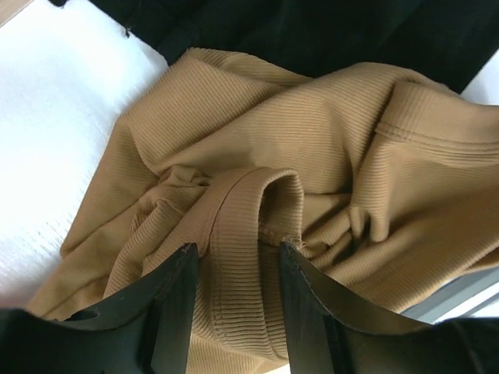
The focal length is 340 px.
The black garment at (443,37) — how far ahead of the fingertips along the approach axis? No need to be exact. Spell it out. -> four inches
The black garment, left of the hand or right of it? -> right
